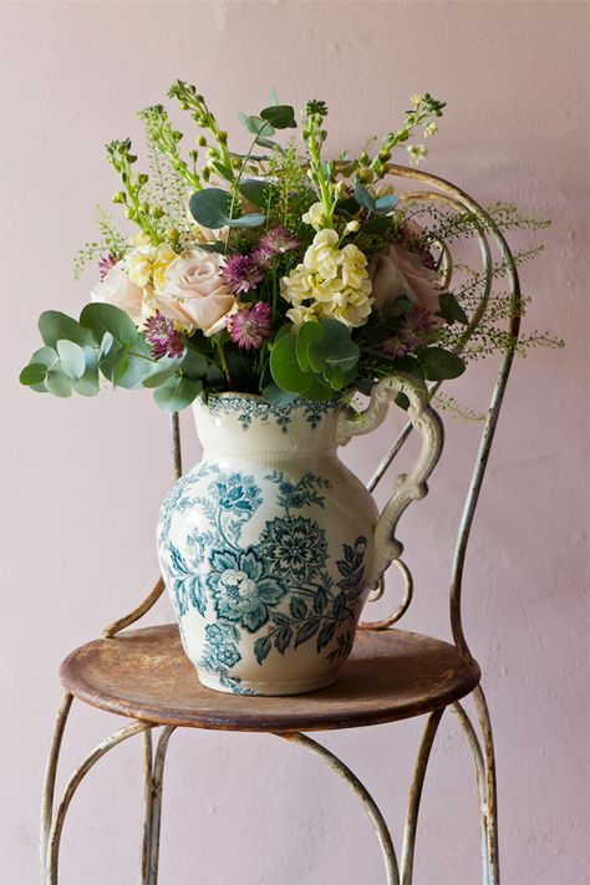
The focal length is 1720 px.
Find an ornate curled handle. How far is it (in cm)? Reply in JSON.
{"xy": [403, 481], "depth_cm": 150.8}
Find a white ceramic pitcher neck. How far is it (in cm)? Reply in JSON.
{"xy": [264, 427], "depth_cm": 149.1}
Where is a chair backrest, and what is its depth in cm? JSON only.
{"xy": [446, 266], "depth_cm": 179.0}
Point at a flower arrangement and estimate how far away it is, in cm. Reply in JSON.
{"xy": [270, 268], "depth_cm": 143.7}
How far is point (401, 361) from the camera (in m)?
1.499
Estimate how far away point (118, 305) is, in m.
1.482
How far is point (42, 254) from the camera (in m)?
1.874
